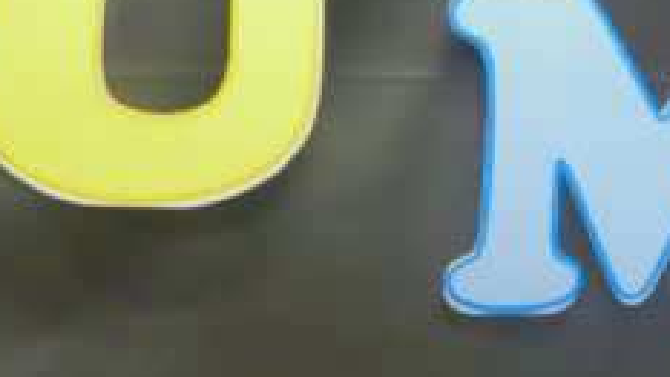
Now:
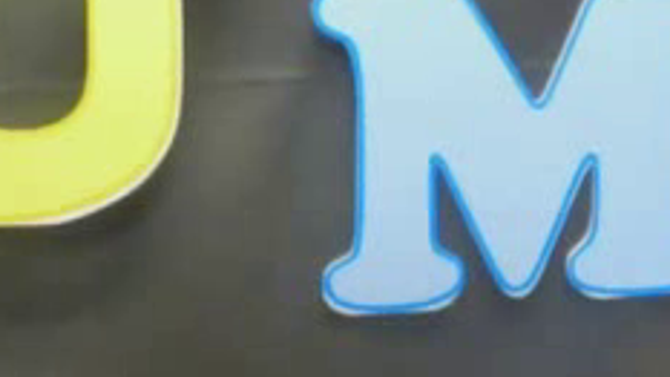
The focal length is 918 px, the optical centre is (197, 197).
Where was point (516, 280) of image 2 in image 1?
[631, 288]
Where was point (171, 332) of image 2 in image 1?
[295, 321]
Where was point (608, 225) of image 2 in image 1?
out of view
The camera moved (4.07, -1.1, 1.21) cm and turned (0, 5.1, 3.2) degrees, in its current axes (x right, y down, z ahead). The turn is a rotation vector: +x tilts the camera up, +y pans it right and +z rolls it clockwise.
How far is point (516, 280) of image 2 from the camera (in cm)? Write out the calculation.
Same point in image 1: (631, 288)
Lens distortion: too large to triangulate
Depth by eye ≈ 71.1 cm
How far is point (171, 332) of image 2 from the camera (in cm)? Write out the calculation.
Same point in image 1: (295, 321)
Lens distortion: too large to triangulate
Depth by eye ≈ 72.3 cm
